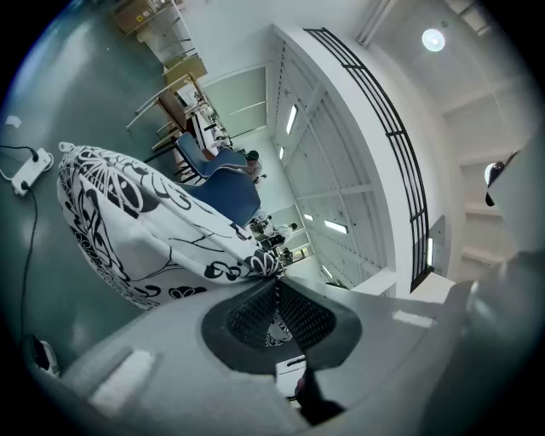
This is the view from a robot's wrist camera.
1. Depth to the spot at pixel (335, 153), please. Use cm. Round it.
About 245 centimetres
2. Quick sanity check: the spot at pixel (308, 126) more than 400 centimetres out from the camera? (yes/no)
No
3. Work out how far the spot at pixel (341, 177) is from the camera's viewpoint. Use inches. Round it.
About 102 inches
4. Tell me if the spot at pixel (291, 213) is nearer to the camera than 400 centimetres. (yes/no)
No
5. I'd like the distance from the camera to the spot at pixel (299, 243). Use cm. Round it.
About 562 centimetres
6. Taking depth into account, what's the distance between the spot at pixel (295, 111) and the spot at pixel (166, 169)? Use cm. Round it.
About 289 centimetres
